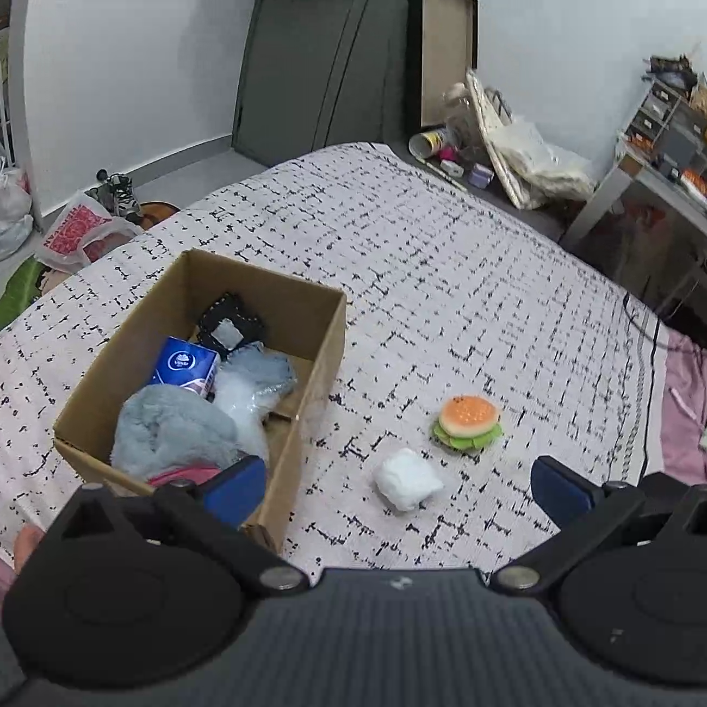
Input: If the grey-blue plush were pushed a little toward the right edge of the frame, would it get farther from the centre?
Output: no
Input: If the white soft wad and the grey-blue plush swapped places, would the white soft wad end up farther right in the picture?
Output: no
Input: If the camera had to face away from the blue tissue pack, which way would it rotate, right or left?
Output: right
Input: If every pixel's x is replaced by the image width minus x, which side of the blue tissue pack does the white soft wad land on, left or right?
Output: left
